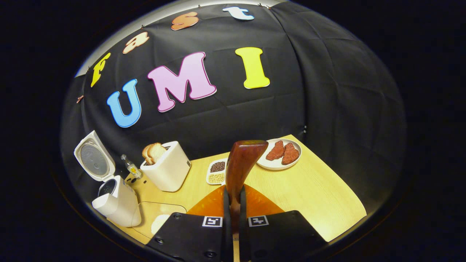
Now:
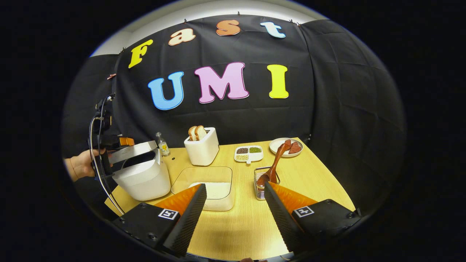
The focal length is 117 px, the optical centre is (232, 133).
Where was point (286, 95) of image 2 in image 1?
[266, 82]
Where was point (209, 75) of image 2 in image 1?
[164, 76]
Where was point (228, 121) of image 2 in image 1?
[198, 128]
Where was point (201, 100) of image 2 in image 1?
[160, 108]
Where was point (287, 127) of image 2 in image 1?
[275, 122]
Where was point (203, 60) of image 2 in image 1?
[156, 60]
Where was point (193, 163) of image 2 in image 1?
[160, 189]
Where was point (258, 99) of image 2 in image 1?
[231, 93]
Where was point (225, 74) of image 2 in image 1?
[182, 70]
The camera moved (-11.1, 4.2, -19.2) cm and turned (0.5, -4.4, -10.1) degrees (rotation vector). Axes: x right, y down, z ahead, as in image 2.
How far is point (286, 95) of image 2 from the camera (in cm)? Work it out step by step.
Same point in image 1: (266, 82)
Lens distortion: too large to triangulate
Depth ≈ 78.2 cm
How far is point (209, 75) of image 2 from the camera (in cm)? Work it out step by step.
Same point in image 1: (164, 76)
Lens distortion: too large to triangulate
Depth ≈ 72.3 cm
